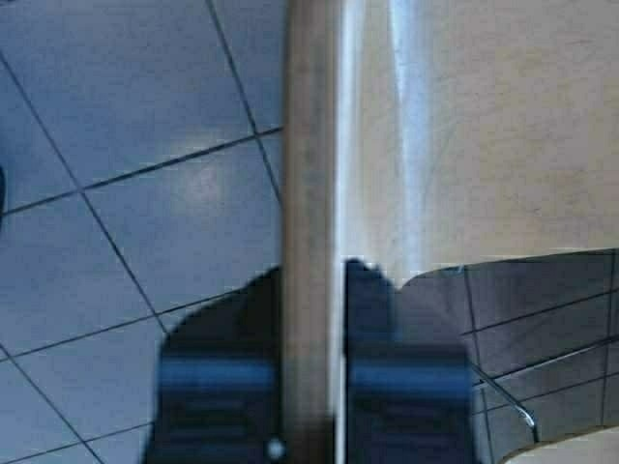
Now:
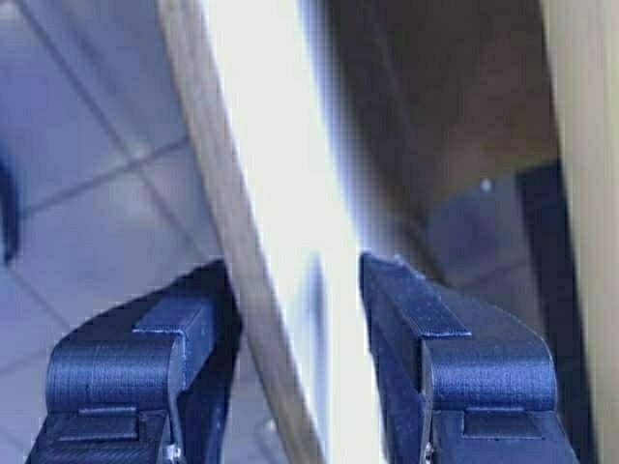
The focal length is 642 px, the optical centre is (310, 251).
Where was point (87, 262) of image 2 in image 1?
[178, 229]
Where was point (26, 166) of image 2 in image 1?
[137, 119]
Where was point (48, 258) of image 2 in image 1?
[140, 220]
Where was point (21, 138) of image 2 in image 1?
[138, 88]
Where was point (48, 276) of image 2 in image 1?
[135, 240]
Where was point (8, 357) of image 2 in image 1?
[79, 322]
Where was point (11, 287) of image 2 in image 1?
[95, 247]
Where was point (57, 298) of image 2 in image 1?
[140, 264]
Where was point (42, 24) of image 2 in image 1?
out of view
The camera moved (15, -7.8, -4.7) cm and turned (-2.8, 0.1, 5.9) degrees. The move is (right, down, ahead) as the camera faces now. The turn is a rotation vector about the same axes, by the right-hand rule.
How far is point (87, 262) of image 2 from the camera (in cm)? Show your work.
Match in image 1: (178, 229)
Lens distortion: small
Without the rotation = (178, 229) rotated by (2.8, -0.1, -5.9) degrees = (173, 211)
Disparity in x = 173 − 87 = 86 px
Pixels from centre = 173 − 310 = -137 px
Depth = (focal length × move right − pixels from centre × move ahead) ÷ disparity = (642 × 15 − (-137) × (-4.7)) ÷ 86 = (9630 − 643.9) ÷ 86 = 8986.1 ÷ 86 = 104.5 cm
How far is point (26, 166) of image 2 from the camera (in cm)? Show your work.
Match in image 1: (137, 119)
Lens distortion: small
Without the rotation = (137, 119) rotated by (2.8, -0.1, -5.9) degrees = (120, 105)
Disparity in x = 120 − 26 = 94 px
Pixels from centre = 120 − 310 = -190 px
Depth = (focal length × move right − pixels from centre × move ahead) ÷ disparity = (642 × 15 − (-190) × (-4.7)) ÷ 94 = (9630 − 893) ÷ 94 = 8737 ÷ 94 = 92.9 cm
